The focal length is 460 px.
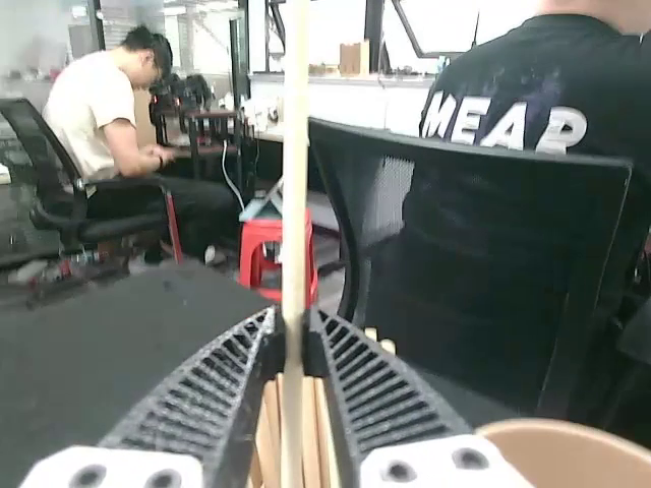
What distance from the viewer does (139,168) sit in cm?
162.1

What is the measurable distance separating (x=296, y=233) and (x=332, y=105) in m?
2.20

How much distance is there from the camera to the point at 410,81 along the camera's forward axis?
1.99 m

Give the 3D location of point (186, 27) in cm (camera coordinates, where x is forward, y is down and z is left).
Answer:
(250.3, -112.8, 71.7)

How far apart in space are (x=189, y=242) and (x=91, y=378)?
1.43 meters

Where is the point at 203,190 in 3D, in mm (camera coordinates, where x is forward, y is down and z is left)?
(1785, -179, 447)

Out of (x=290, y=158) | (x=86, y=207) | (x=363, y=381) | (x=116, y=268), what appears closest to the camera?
(x=363, y=381)

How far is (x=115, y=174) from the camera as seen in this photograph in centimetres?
165.1

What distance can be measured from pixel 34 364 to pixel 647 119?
629 millimetres

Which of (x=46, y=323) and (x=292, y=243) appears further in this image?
(x=46, y=323)

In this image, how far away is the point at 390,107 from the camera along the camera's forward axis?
6.787ft

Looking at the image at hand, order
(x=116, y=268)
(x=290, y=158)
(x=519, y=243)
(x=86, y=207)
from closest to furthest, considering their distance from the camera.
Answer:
(x=290, y=158) < (x=519, y=243) < (x=86, y=207) < (x=116, y=268)

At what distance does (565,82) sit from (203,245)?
1552 millimetres

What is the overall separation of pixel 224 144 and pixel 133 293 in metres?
1.45

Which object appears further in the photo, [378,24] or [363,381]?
[378,24]

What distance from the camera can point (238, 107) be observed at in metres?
1.91

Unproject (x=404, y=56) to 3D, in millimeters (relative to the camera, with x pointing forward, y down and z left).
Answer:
(2128, -829, -389)

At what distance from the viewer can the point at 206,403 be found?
0.09 meters

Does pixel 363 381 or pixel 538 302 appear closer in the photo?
pixel 363 381

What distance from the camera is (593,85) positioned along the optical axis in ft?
1.56

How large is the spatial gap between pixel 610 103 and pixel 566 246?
15.1 centimetres

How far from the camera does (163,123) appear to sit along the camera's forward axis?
1.89 metres

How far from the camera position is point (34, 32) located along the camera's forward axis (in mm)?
2464
